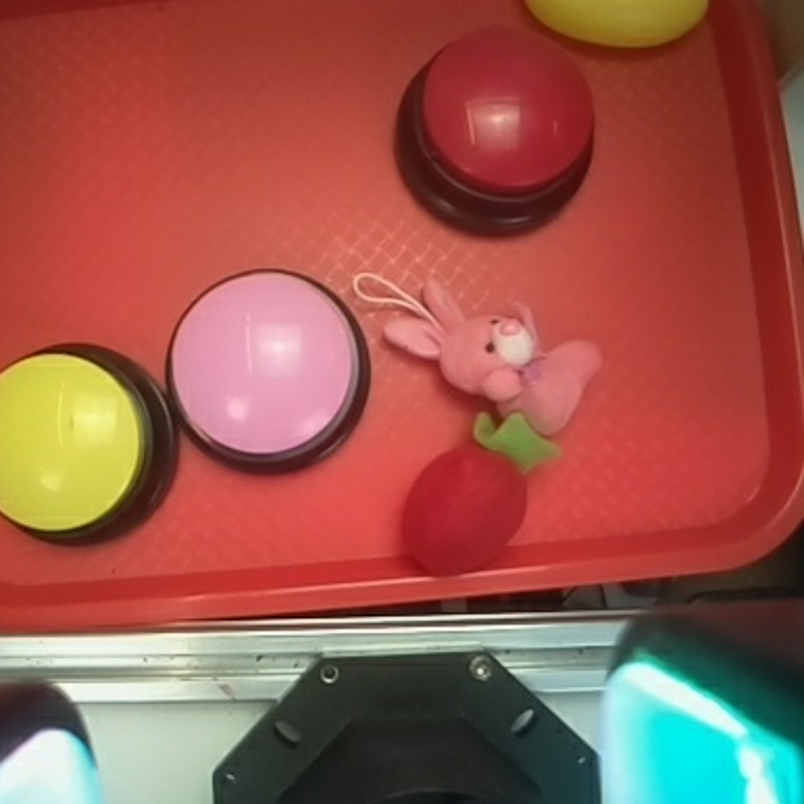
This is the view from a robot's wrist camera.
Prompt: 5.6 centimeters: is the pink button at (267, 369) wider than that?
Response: Yes.

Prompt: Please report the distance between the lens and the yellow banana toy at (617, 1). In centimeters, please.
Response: 29.0 centimeters.

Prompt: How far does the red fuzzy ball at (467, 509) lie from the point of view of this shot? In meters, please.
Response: 0.268 meters.

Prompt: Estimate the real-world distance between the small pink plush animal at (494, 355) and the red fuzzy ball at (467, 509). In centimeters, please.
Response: 6.2 centimeters.

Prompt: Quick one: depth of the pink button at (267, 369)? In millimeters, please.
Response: 269 millimeters.

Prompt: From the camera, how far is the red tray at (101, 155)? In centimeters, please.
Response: 30.4 centimeters.

